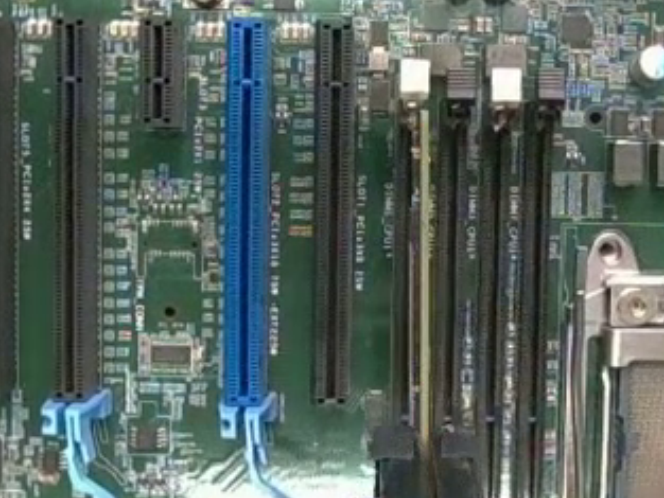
- distance from the spot at (554, 268) to the spot at (94, 433)? In cm, please.
- 12.0 centimetres
- How far is the spot at (266, 85) from me, looking through this camera? In cm, please.
- 19.5 centimetres
- From the camera, how far is the spot at (554, 268)? In cm, please.
- 20.2 centimetres
- How far from the camera would you say the spot at (158, 363) is? In cm, please.
- 21.0 centimetres
